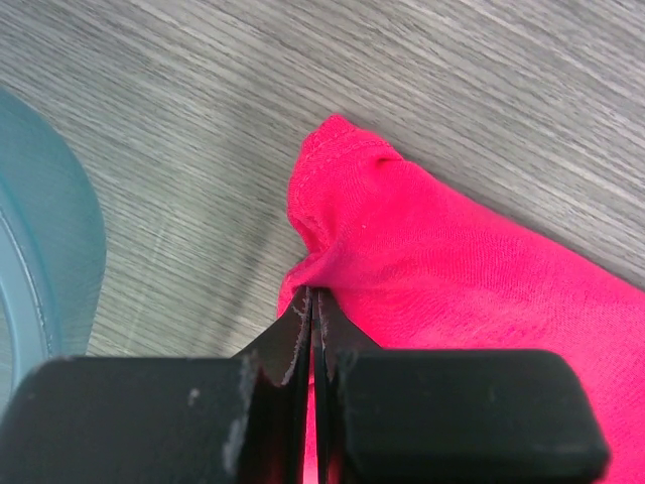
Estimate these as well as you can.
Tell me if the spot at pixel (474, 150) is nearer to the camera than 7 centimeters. No
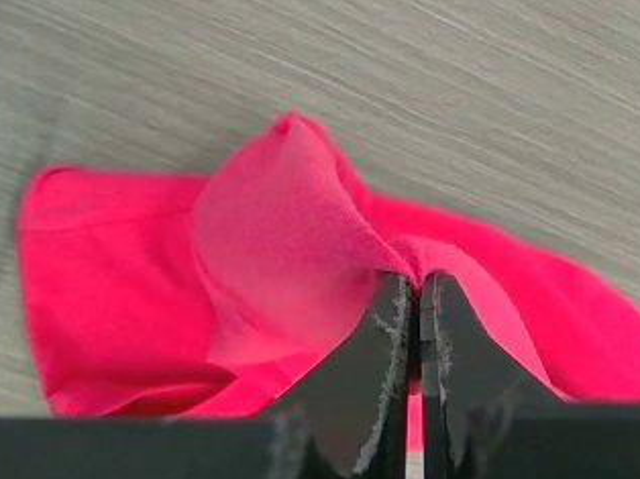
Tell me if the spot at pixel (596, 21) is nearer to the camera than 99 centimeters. Yes
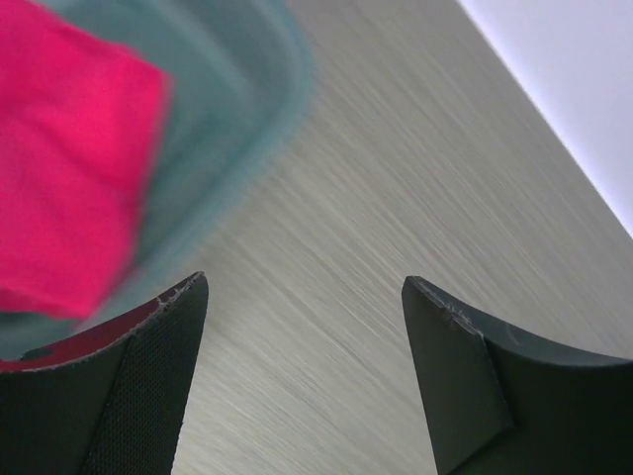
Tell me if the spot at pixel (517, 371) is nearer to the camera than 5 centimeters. No
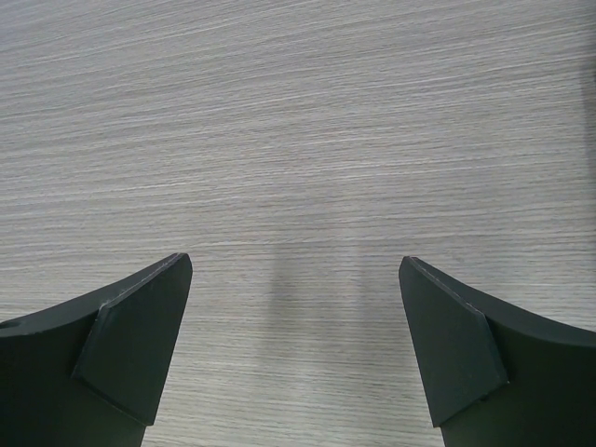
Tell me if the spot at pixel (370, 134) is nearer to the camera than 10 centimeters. No
